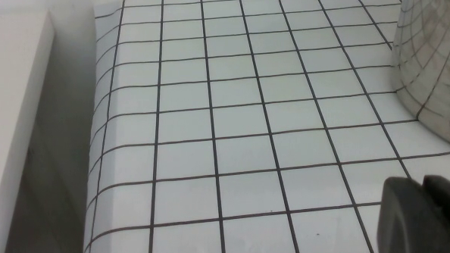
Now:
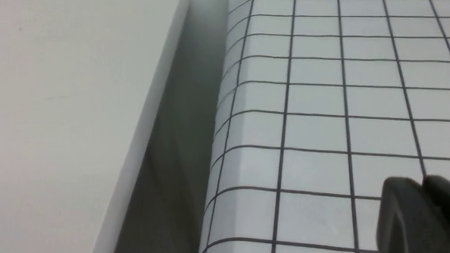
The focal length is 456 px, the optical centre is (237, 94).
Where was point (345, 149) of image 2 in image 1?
[213, 172]
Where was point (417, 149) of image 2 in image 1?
[275, 162]
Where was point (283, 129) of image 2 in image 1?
[155, 161]
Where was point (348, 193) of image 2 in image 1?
[217, 216]
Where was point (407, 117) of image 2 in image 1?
[266, 131]
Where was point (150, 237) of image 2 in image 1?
out of view
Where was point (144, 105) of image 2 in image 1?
[8, 155]
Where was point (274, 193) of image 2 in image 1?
[148, 230]
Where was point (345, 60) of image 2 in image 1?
[211, 81]
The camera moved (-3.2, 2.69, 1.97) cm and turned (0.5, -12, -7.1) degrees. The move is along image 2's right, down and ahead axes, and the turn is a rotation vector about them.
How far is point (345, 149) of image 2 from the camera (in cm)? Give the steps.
Match in image 1: (213, 172)
Lens distortion: small
Corrected for the turn = (213, 172) rotated by (-0.5, 12, 7.1) degrees = (299, 179)
Parallax in x = 299 - 345 = -46 px
Pixels from centre = 299 - 237 = 62 px
Depth = (focal length × move right - pixels from centre × move ahead) / parallax = (456 × (-3.2) - 62 × 1.97) / (-46) = (-1459.2 - 122.14) / (-46) = -1581.34 / (-46) = 34.4 cm
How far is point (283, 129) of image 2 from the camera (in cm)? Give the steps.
Match in image 1: (155, 161)
Lens distortion: small
Corrected for the turn = (155, 161) rotated by (-0.5, 12, 7.1) degrees = (243, 159)
Parallax in x = 243 - 283 = -40 px
Pixels from centre = 243 - 237 = 6 px
Depth = (focal length × move right - pixels from centre × move ahead) / parallax = (456 × (-3.2) - 6 × 1.97) / (-40) = (-1459.2 - 11.82) / (-40) = -1471.02 / (-40) = 36.8 cm
